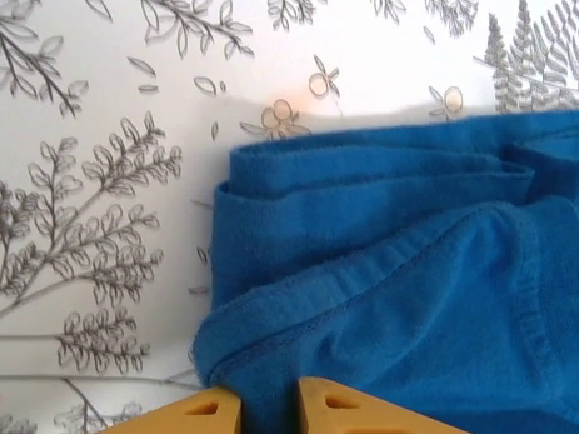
> Please determine whether the blue cloth at 430,284 is closer to the camera than the spot at pixel 334,413. True or false?
False.
> The spot at pixel 510,210 or the spot at pixel 377,248: which one is farther away from the camera?
The spot at pixel 510,210.
> Give me the depth of the spot at pixel 176,342.
About 10.7 cm.
> For this image, determine the depth of the spot at pixel 103,327.
About 9.7 cm.
> what is distance of the spot at pixel 131,385 to the camera
About 10.2 cm.
